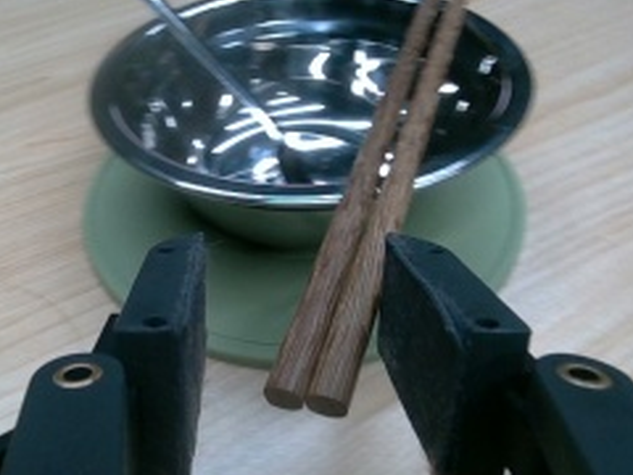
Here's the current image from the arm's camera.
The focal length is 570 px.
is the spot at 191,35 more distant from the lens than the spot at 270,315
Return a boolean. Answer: true
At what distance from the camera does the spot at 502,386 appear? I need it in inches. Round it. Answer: 3 inches
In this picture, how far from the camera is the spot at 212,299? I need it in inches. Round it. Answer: 7 inches
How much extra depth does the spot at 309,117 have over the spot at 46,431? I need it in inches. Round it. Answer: 7 inches
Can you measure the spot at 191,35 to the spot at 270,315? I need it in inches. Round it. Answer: 4 inches
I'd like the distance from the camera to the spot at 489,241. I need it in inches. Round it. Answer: 8 inches
